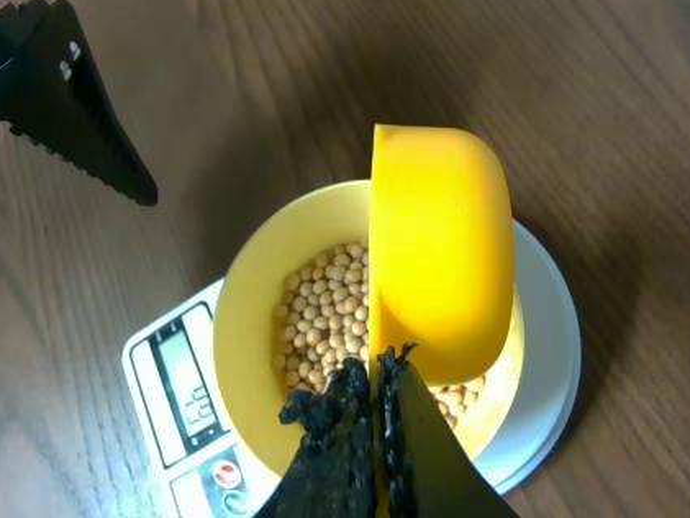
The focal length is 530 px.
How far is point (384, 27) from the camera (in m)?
0.34
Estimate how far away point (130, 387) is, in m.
0.28
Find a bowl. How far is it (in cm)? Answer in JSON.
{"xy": [322, 222], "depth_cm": 22.8}
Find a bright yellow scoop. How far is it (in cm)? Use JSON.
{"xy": [441, 220], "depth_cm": 11.5}
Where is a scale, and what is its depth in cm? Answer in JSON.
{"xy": [217, 482], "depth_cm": 25.3}
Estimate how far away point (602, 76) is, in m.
0.30
